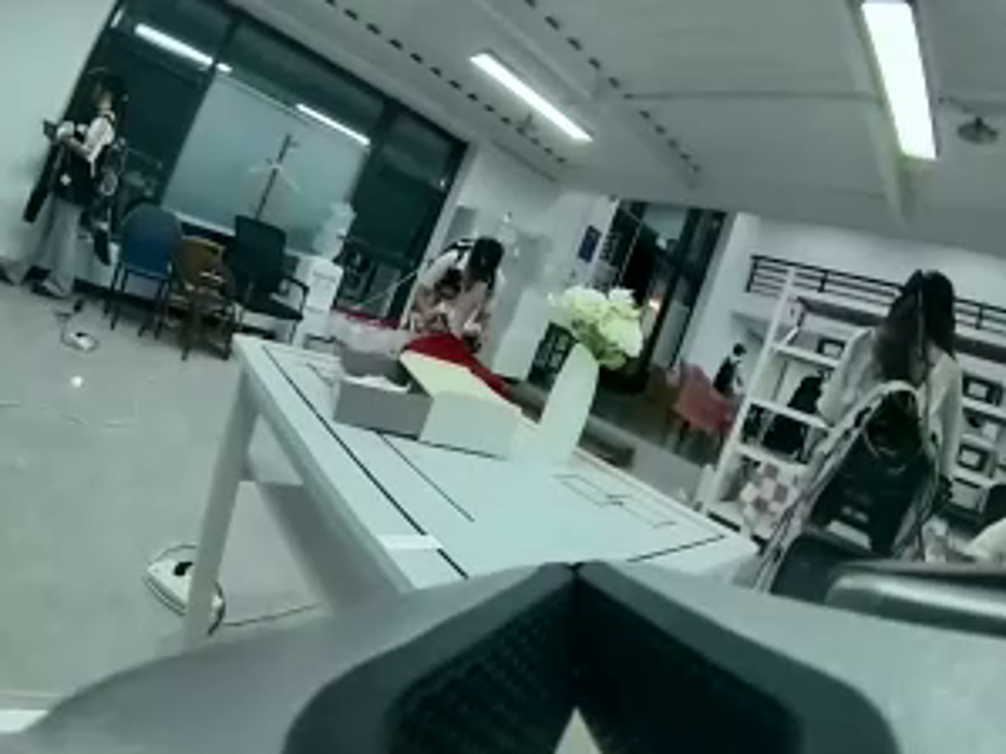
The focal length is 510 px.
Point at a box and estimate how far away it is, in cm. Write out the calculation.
Position in the image: (435, 402)
Edges: (338, 382), (522, 420)
Span in pixels = sqrt((522 - 338)^2 + (420 - 382)^2) = 188 px
True span: about 26.3 cm
Distance = focal length * true span / span in pixels = 510 * 26.3 / 188 = 71.3 cm
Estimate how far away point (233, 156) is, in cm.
369.0
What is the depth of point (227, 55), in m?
3.464
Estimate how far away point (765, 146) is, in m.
3.629
